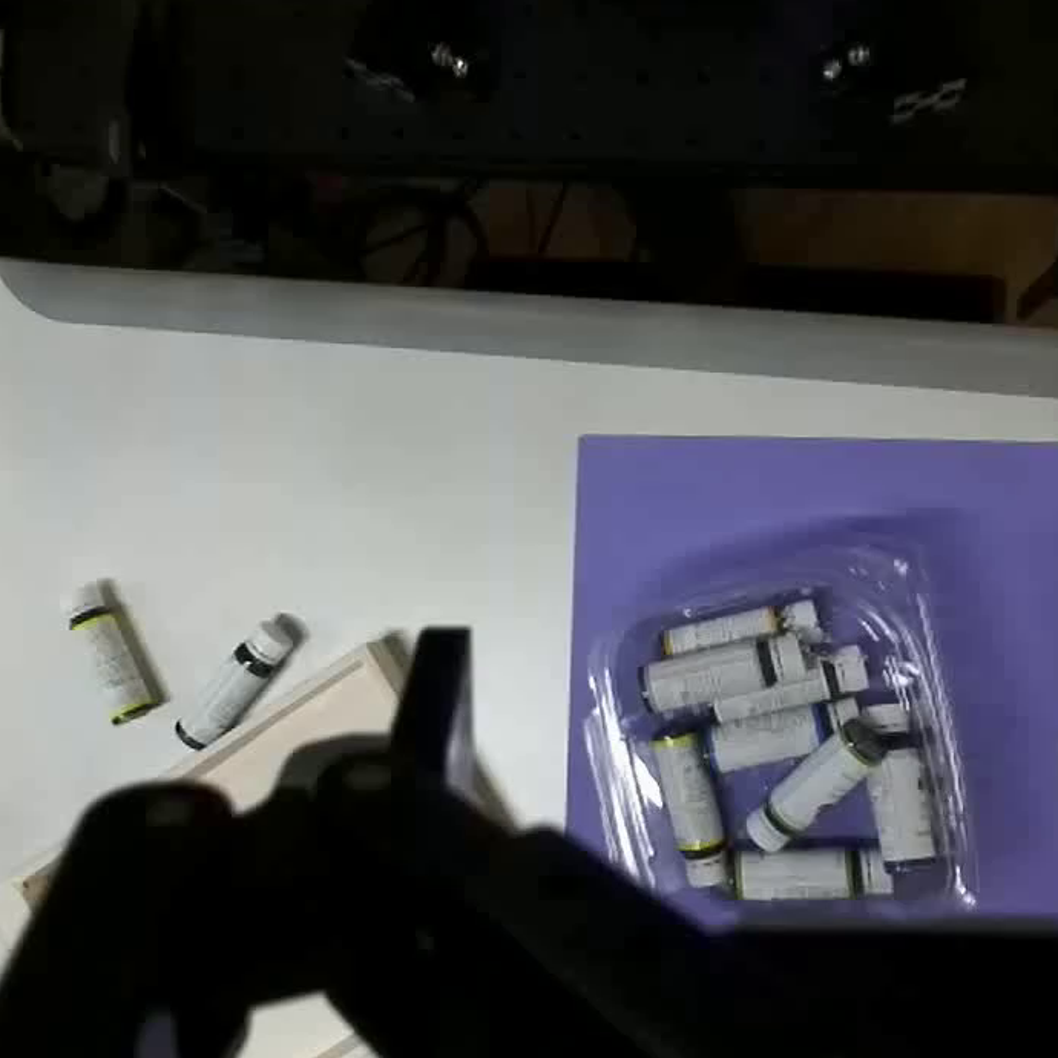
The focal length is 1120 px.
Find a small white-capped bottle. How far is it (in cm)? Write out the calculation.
Pixel: (756, 623)
Edge pixels: (661, 635), (818, 619)
Apparent span = √((818 − 661)² + (635 − 619)²) = 158 px
Actual span ≈ 7.6 cm
Distance = focal length × actual span / apparent span = 1120 × 7.6 / 158 = 53.9 cm
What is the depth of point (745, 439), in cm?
57.1
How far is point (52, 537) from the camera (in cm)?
65.0
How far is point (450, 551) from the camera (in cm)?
60.3
